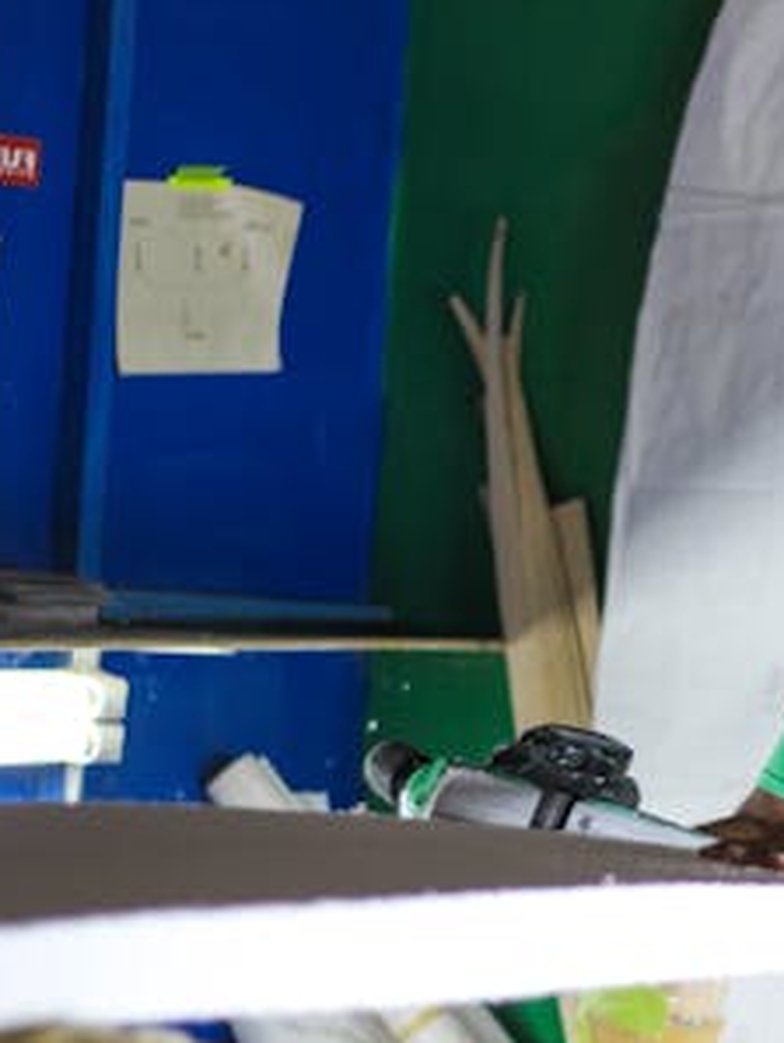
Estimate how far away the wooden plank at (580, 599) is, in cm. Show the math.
Edges: (558, 502), (590, 701)
Actual size ≈ 32.7 cm
Size in the image = sqrt((590 - 558)^2 + (701 - 502)^2) = 202 px
Focal length ≈ 2520 px
Depth = focal length * actual size / size in the image = 2520 * 32.7 / 202 = 407.9 cm
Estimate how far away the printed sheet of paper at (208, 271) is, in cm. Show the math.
Edges: (206, 165), (206, 375)
Actual size ≈ 32.8 cm
Size in the image = 375 - 165 = 210 px
Depth = focal length * actual size / size in the image = 2520 * 32.8 / 210 = 393.6 cm
